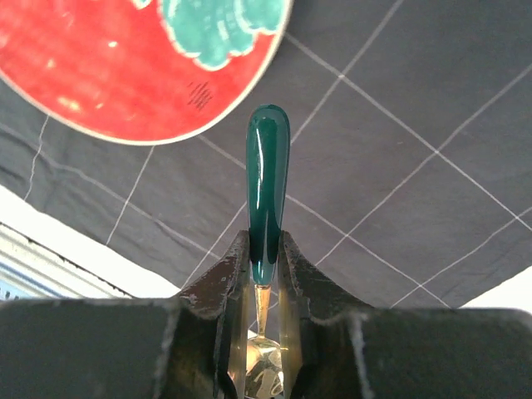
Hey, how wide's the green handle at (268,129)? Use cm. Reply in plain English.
For the green handle at (268,129), the width is 1.4 centimetres.
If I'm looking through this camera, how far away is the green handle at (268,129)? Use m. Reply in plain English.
The distance from the camera to the green handle at (268,129) is 0.112 metres.
